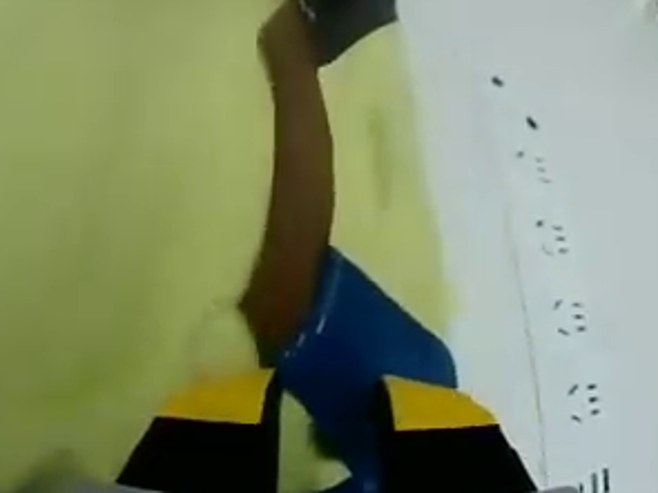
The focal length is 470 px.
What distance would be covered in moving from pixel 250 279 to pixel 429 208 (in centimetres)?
8.1

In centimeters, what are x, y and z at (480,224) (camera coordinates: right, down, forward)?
(6.8, -0.9, 20.6)

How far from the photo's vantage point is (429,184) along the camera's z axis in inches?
7.97

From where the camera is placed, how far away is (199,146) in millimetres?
159

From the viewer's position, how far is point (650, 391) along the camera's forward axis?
0.215 m

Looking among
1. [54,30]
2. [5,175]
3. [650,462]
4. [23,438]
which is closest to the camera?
[23,438]

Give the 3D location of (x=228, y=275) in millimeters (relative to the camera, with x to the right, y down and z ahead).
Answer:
(-31, 9, 145)

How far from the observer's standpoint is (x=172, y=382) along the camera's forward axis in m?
0.125

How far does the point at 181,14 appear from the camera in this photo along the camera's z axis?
18.0cm

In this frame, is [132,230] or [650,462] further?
[650,462]

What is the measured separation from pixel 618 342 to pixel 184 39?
261 millimetres

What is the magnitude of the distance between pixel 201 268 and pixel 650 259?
0.278 metres

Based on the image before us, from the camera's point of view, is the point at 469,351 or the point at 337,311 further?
the point at 469,351

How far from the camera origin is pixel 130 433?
0.113m

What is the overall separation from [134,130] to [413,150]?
114mm

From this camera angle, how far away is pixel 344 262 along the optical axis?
152 mm

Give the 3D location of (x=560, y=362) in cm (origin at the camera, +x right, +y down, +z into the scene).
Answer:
(10.5, 5.7, 19.4)

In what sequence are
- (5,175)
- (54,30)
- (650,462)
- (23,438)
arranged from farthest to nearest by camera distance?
1. (650,462)
2. (54,30)
3. (5,175)
4. (23,438)

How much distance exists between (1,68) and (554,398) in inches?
10.30

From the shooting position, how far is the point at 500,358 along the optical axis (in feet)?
0.596

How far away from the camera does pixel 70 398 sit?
111 mm

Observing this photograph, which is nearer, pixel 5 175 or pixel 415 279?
pixel 5 175

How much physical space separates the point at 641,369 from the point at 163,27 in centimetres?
29.7
